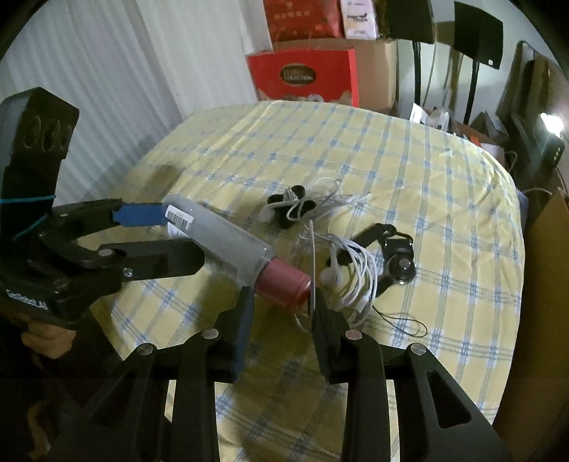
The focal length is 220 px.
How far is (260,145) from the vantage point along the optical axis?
10.52 inches

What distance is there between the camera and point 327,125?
0.885ft

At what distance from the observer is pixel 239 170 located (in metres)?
0.244

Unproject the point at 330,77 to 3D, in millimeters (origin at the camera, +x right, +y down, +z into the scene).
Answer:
(127, -422, 487)

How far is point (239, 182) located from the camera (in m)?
0.231

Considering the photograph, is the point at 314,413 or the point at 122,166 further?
the point at 122,166

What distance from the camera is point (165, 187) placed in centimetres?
26.0

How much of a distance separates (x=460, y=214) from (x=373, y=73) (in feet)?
1.838

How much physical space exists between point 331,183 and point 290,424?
0.655 ft

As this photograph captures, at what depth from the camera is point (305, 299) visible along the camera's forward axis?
11.2cm

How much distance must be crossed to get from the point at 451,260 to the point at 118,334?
0.296 metres

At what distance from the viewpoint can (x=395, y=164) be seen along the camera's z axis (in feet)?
0.671

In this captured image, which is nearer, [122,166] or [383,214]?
[383,214]

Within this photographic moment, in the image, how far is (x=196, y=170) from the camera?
266mm

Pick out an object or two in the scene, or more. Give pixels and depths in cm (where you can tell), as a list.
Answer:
- black clip [395, 261]: 13.8 cm
- white earphone cord [360, 270]

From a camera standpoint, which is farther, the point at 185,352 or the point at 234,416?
the point at 234,416

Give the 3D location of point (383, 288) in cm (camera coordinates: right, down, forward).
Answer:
(6.7, 3.9, 13.4)

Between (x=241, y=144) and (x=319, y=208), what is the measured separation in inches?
6.43
